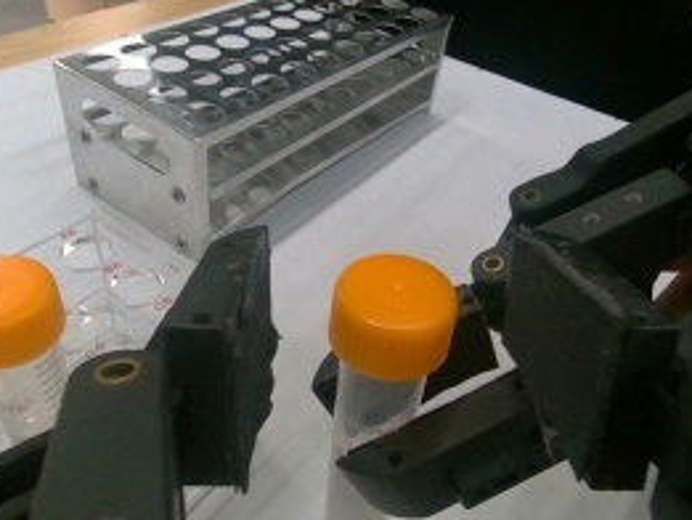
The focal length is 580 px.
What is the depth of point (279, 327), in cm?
27.2
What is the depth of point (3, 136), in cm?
35.9
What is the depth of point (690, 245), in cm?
12.6
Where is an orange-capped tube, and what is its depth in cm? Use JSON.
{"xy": [1, 311], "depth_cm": 10.6}
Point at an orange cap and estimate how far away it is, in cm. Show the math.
Position in the image: (391, 327)
Endpoints: (331, 305), (451, 329)
Size in the image = √((451 − 331)² + (329 − 305)²) = 122 px
True size ≈ 2.0 cm
Depth = focal length × true size ÷ size in the image = 580 × 2.0 ÷ 122 = 9.5 cm
